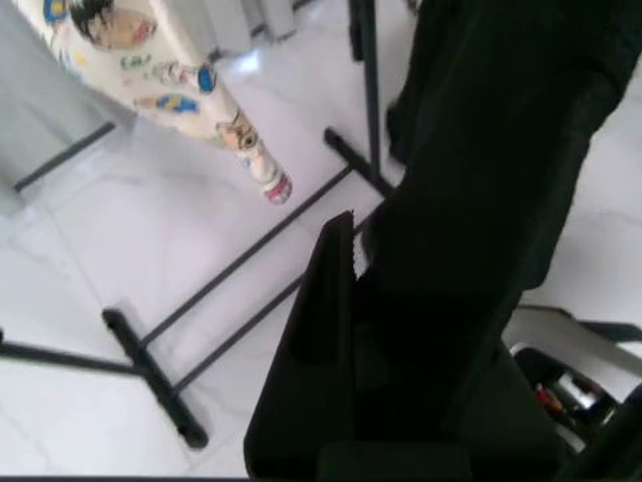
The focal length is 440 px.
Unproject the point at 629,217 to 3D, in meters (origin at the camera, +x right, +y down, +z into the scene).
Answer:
(0.742, -0.056, 1.003)

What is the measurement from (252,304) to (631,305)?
86.8cm

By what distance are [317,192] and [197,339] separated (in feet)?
1.541

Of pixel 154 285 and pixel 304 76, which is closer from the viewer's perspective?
pixel 154 285

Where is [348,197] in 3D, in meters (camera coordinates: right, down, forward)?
(0.072, -0.112, 1.123)

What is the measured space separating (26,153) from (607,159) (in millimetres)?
1535

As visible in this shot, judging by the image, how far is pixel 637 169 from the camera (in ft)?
3.421

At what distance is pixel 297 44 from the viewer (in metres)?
1.331

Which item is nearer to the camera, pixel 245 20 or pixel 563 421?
pixel 563 421

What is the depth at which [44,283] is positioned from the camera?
113.6cm

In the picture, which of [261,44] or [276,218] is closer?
[276,218]

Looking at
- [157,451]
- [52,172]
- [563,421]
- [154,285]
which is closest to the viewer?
[563,421]

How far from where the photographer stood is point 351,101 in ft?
4.045

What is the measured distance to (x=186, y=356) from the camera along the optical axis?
40.28 inches

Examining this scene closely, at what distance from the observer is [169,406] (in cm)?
95.4

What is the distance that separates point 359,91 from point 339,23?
0.275 m

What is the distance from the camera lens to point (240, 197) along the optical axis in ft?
3.806

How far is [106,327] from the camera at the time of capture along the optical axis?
1.074 m

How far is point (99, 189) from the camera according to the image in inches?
47.93

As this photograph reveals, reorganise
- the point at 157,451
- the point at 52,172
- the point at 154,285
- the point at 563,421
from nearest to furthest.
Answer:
the point at 563,421
the point at 157,451
the point at 154,285
the point at 52,172

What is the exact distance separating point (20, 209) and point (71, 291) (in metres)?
0.309

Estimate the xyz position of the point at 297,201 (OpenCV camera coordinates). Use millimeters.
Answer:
(-60, -102, 1136)

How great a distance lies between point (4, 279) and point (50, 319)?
188mm
